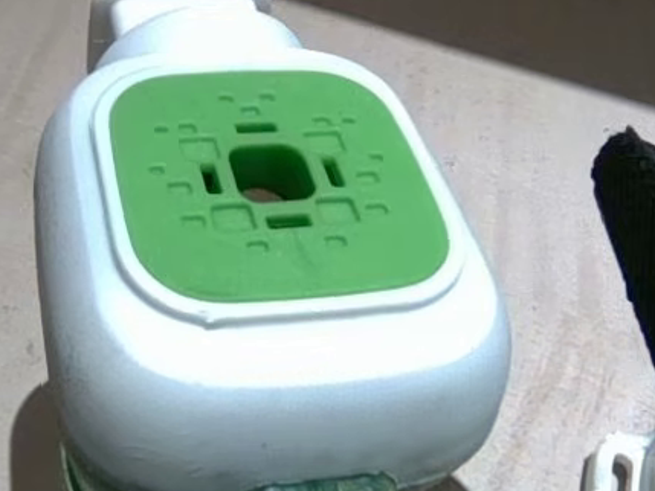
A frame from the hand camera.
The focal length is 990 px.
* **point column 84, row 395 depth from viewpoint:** 9.2 centimetres
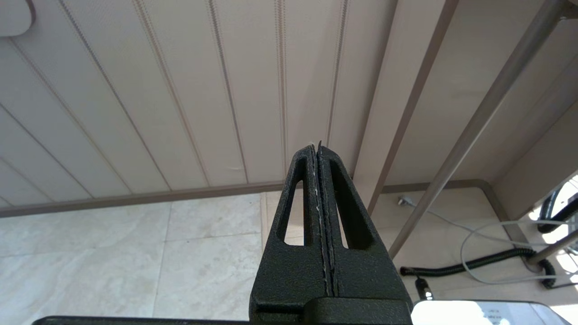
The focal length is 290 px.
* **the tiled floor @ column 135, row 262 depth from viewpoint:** 84.7 centimetres
